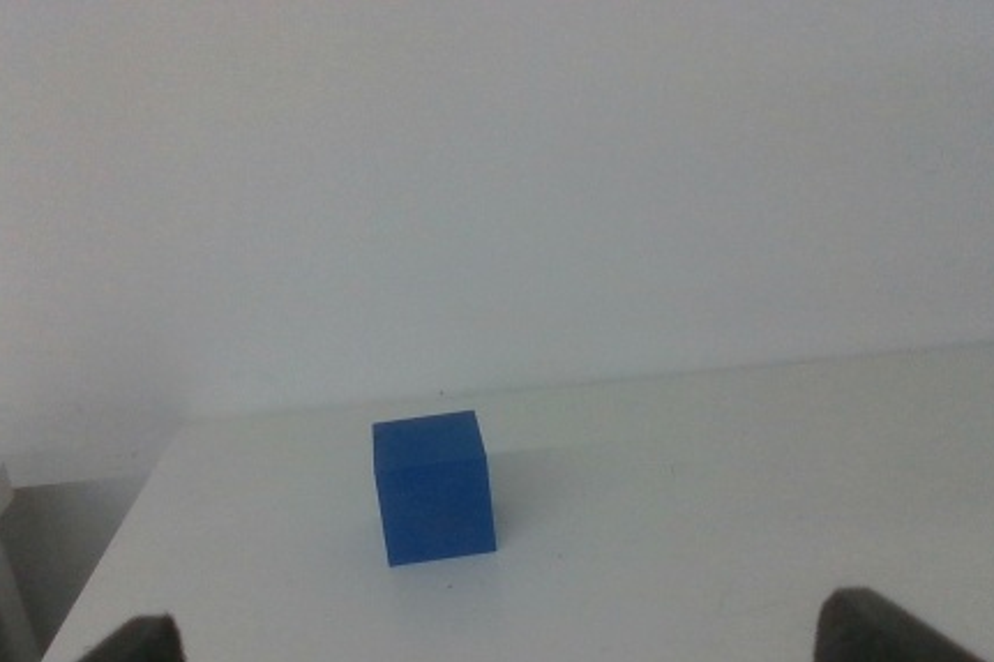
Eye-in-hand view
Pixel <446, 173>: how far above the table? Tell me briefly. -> Measured up from the table, pixel <446, 173> is at 14 cm.
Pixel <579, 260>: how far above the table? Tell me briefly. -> Measured up from the table, pixel <579, 260> is at 8 cm.
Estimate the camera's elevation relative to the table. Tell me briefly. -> The camera is 26 cm above the table.
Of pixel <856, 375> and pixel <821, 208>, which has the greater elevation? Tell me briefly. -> Of pixel <856, 375> and pixel <821, 208>, pixel <821, 208> is higher.
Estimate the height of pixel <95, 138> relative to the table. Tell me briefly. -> Pixel <95, 138> is 19 cm above the table.
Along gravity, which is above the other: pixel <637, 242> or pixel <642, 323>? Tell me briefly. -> Of pixel <637, 242> and pixel <642, 323>, pixel <637, 242> is higher.
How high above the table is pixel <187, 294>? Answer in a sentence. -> Relative to the table, the height of pixel <187, 294> is 9 cm.
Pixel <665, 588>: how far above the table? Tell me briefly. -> Measured up from the table, pixel <665, 588> is at 0 cm.
